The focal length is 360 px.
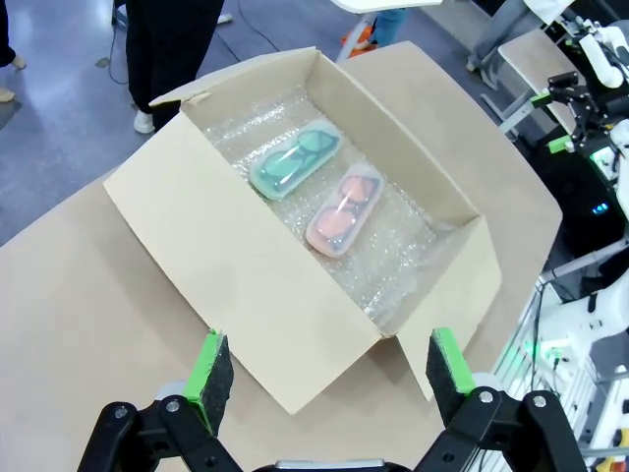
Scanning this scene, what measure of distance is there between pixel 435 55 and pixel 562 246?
5.821 feet

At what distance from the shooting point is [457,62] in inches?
101.87

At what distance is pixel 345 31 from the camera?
2193 mm

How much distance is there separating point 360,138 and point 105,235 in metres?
0.408

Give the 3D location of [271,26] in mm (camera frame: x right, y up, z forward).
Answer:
(-270, 1368, 1973)

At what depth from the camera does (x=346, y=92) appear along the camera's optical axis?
1.718 ft

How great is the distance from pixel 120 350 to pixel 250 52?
6.239ft

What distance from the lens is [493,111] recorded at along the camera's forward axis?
2.456 m

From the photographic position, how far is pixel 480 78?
8.613ft

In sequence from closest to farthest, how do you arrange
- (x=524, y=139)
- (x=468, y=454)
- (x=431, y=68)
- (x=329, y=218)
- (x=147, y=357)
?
(x=468, y=454) < (x=147, y=357) < (x=329, y=218) < (x=431, y=68) < (x=524, y=139)

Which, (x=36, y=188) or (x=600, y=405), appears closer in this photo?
(x=600, y=405)

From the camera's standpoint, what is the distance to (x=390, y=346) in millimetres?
471

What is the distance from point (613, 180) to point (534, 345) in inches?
49.72

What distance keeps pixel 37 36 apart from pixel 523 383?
2829mm

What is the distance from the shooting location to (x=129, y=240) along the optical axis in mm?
406

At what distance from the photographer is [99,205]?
1.337 ft

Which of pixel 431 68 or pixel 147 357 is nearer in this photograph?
pixel 147 357

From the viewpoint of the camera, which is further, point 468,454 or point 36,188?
point 36,188

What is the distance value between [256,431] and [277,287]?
178 mm

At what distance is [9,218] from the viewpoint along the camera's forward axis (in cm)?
109.1

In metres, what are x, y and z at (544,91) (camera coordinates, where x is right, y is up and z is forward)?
(0.376, 0.243, 0.459)

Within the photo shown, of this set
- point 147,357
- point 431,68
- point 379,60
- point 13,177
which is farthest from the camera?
point 13,177

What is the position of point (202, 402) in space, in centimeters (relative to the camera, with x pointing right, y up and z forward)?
(-3.5, -5.0, 10.0)
